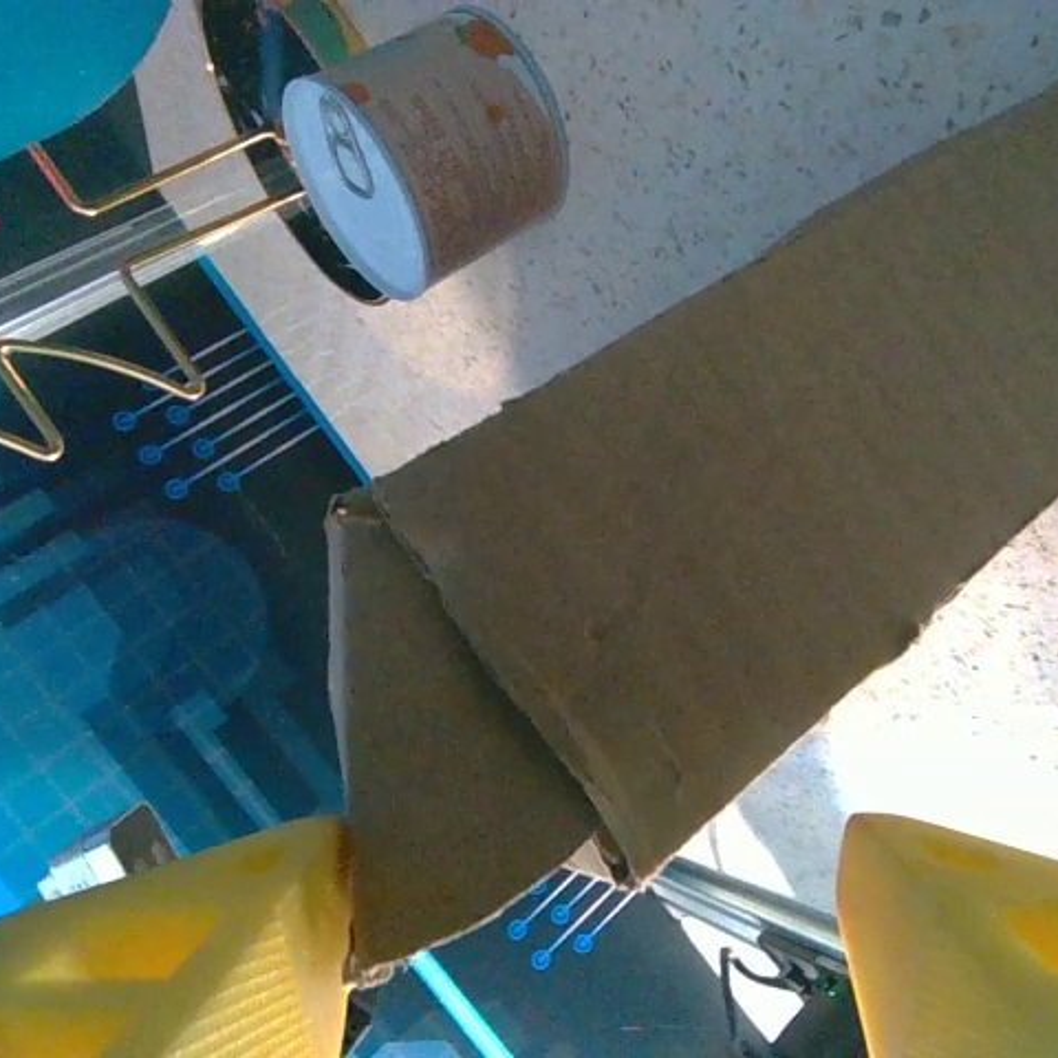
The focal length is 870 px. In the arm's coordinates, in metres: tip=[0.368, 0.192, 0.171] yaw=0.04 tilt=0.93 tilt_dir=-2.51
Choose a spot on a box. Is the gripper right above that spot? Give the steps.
Box: pixel (616, 594)
Going straight down, the gripper lands at: (636, 824)
Gap right in the image ≈ -0.017 m
Gap up in the image ≈ 0.015 m
Image right, in the arm's axes = (cos(yaw), sin(yaw)) = (cos(0.04), sin(0.04)) = (0.999, 0.040)
Image up, in the arm's axes = (-sin(yaw), cos(yaw)) = (-0.040, 0.999)
Move = gap right × image right + gap up × image up = -0.017 × (0.999, 0.040) + 0.015 × (-0.040, 0.999) = (-0.018, 0.014) m
New position = tip + move = (0.368, 0.192) + (-0.018, 0.014) = (0.350, 0.206) m
Distance to move = √((-0.018)² + 0.014²) = 0.023 m
Lined up (within 0.02 m)? 0.023 ≥ 0.02, so no
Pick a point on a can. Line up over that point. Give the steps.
Can: pixel (430, 153)
Going straight down, the gripper lands at: (636, 824)
Gap right in the image ≈ -0.196 m
Gap up in the image ≈ -0.039 m (measured parallel to the ground, though from here the point appears above the landing spot)
Image right, in the arm's axes = (cos(yaw), sin(yaw)) = (cos(0.04), sin(0.04)) = (0.999, 0.040)
Image up, in the arm's axes = (-sin(yaw), cos(yaw)) = (-0.040, 0.999)
Move = gap right × image right + gap up × image up = -0.196 × (0.999, 0.040) + (-0.039) × (-0.040, 0.999) = (-0.194, -0.047) m
New position = tip + move = (0.368, 0.192) + (-0.194, -0.047) = (0.174, 0.145) m
Distance to move = √((-0.194)² + (-0.047)²) = 0.200 m
Lined up to begin with (within 0.02 m)? 0.200 ≥ 0.02, so no
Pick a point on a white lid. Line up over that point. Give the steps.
White lid: pixel (351, 177)
Going straight down, the gripper lands at: (636, 824)
Gap right in the image ≈ -0.228 m
Gap up in the image ≈ -0.056 m (measured parallel to the ground, though from here the point appears above the landing spot)
Image right, in the arm's axes = (cos(yaw), sin(yaw)) = (cos(0.04), sin(0.04)) = (0.999, 0.040)
Image up, in the arm's axes = (-sin(yaw), cos(yaw)) = (-0.040, 0.999)
Move = gap right × image right + gap up × image up = -0.228 × (0.999, 0.040) + (-0.056) × (-0.040, 0.999) = (-0.226, -0.065) m
New position = tip + move = (0.368, 0.192) + (-0.226, -0.065) = (0.142, 0.127) m
Distance to move = √((-0.226)² + (-0.065)²) = 0.235 m
Lined up to begin with (within 0.02 m)? 0.235 ≥ 0.02, so no
